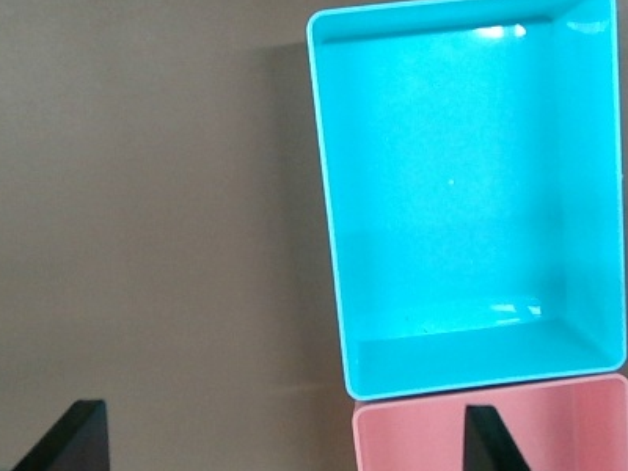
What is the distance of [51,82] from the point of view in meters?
0.560

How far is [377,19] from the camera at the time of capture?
1.587ft

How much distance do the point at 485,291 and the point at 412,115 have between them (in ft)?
0.619

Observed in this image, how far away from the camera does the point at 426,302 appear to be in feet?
1.980

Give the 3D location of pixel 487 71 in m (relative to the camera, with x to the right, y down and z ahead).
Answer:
(0.163, -0.154, 0.557)

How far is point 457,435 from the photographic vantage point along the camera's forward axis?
62.9 centimetres

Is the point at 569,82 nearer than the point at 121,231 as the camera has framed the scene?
Yes

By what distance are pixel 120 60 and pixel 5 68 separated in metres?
0.106

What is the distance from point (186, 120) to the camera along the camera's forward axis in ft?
1.860

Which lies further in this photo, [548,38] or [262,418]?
[262,418]

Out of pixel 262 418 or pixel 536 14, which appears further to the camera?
pixel 262 418

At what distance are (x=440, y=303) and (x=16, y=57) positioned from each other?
464 millimetres

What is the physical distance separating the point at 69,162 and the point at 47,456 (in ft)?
1.624

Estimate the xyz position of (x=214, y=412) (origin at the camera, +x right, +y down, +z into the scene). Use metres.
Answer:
(-0.100, 0.177, 0.626)

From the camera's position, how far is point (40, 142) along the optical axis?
571mm

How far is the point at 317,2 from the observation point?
54.5 centimetres

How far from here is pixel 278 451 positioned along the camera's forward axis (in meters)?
0.635
